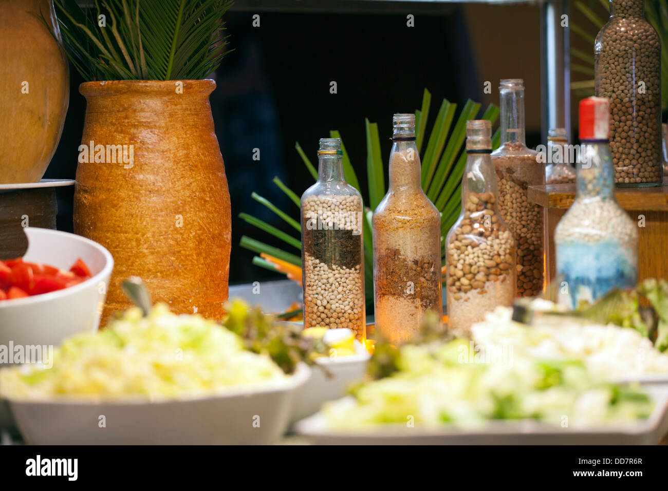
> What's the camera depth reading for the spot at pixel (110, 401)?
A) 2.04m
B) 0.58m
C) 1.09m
C
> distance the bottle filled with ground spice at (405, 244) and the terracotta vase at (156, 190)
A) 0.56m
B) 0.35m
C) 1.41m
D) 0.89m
B
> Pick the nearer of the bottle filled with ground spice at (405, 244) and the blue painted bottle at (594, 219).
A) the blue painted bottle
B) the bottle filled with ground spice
A
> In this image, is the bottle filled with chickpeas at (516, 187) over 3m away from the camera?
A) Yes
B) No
B
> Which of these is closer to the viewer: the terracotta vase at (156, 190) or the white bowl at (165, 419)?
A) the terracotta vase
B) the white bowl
B
